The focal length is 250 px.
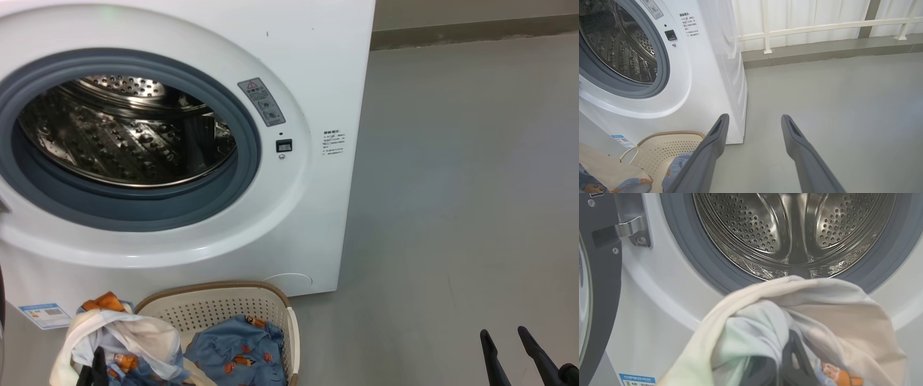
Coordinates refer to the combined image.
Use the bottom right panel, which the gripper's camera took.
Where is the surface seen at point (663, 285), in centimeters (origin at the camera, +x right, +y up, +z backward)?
(-12.6, 0.6, -38.2)

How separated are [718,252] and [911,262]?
0.920 feet

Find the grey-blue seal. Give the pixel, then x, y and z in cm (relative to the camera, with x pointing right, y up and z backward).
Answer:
(673,227), at (-9.8, 8.0, -33.6)

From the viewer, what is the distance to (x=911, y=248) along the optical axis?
1.018 ft

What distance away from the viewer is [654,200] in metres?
0.32

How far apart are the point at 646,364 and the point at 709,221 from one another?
0.879ft

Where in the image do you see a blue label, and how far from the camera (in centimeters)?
[637, 383], 48.6 centimeters

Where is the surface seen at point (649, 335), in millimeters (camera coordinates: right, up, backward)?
(-158, -73, -415)

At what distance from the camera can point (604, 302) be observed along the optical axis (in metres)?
0.29

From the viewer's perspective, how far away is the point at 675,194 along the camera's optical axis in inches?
12.46

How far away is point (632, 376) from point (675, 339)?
0.14m

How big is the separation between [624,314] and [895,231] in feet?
1.33

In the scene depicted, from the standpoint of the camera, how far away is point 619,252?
302mm

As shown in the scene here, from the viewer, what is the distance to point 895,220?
309 mm

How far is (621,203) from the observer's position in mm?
302

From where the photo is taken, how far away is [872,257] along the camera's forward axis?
0.34 meters
